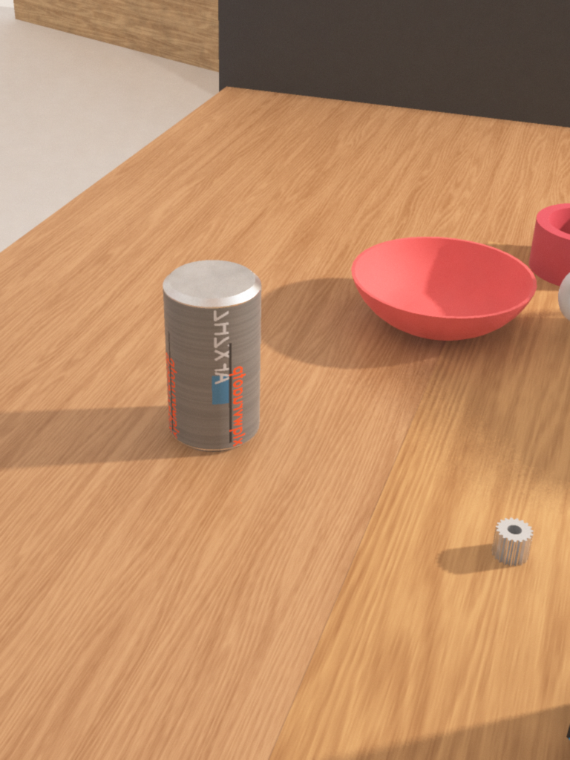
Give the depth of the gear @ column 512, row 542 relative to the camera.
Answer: 61.4 centimetres
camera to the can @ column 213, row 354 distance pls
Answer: 66.9 centimetres
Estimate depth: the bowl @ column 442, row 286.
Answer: 92.7 centimetres
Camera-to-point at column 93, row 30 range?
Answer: 507.3 centimetres
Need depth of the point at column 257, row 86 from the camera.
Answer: 147.2 centimetres
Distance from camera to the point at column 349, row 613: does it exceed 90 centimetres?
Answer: no
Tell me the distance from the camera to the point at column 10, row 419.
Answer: 74.4 centimetres
